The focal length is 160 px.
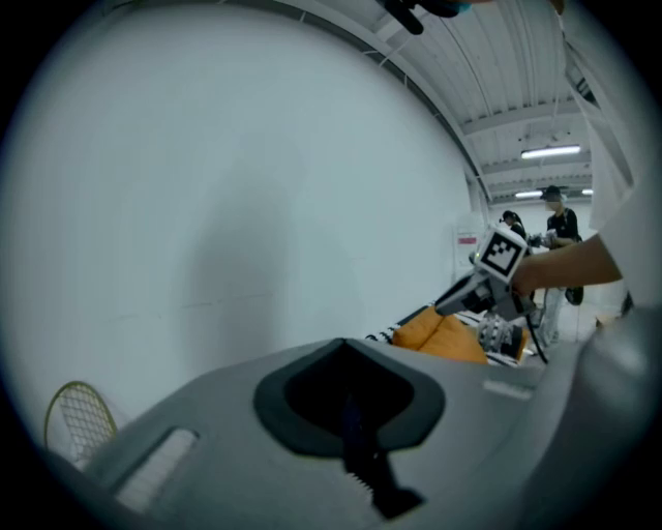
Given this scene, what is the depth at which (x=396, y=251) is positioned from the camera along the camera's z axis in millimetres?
875

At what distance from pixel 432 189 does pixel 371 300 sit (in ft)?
3.97

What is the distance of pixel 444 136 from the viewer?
5.620 ft

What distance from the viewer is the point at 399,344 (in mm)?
690

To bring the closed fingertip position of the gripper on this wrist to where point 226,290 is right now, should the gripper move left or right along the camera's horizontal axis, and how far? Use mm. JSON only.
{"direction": "left", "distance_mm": 330}

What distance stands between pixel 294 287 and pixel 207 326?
301mm

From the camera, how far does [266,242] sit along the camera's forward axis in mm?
474

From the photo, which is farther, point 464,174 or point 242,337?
point 464,174

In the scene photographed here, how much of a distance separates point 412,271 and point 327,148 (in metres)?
0.87

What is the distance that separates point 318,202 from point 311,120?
413mm

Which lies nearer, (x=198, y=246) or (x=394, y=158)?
(x=198, y=246)

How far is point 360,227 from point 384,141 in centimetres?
67.4

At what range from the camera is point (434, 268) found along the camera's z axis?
1202mm

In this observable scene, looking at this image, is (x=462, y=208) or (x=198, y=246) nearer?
(x=198, y=246)

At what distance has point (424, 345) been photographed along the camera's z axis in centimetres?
70.4

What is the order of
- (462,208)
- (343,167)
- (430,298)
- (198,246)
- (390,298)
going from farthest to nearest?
(462,208) > (430,298) > (390,298) > (343,167) > (198,246)

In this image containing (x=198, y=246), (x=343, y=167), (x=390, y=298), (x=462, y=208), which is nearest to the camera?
(x=198, y=246)

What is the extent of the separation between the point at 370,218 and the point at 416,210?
20.11 inches

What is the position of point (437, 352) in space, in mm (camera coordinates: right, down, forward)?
(495, 438, 626)

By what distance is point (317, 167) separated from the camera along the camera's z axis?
578 millimetres

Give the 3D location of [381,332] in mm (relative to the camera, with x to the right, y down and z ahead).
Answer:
(242, 373, 779)

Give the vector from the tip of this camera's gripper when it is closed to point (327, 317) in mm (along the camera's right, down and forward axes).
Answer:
(-42, 164, 497)

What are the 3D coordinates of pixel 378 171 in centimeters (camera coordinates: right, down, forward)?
(23.8, -52.1, 79.4)

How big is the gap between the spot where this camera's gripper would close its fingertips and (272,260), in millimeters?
437

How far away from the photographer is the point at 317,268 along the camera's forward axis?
22.88 inches

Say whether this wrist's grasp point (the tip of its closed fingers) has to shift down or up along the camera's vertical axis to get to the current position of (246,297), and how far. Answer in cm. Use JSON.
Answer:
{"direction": "down", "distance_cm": 5.2}

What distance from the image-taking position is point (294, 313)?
0.53m
